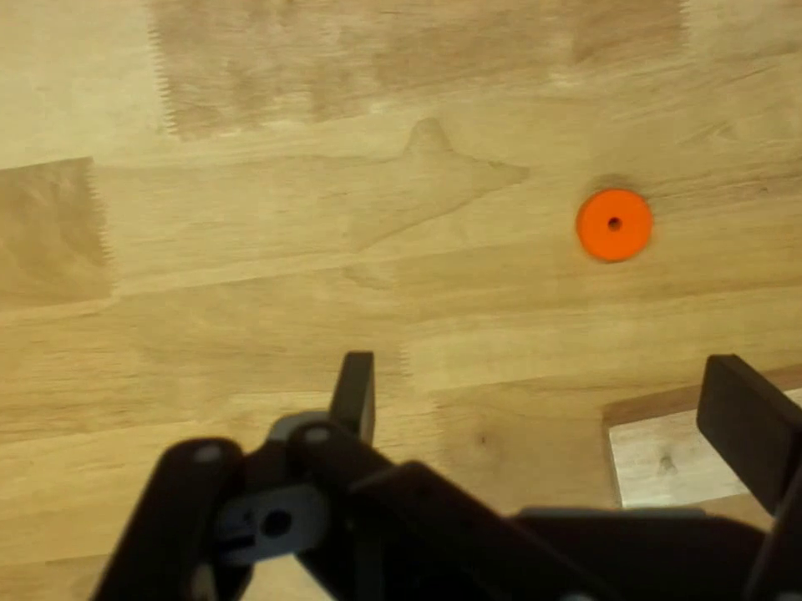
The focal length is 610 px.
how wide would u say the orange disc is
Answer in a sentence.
From the image, the width of the orange disc is estimated at 0.040 m.
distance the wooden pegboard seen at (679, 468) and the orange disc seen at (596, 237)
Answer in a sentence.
The straight-line distance between the wooden pegboard and the orange disc is 0.141 m.
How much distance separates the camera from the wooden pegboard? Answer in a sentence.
The wooden pegboard sits 0.347 m from the camera.
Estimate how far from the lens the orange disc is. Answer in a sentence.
The camera is separated from the orange disc by 0.325 m.
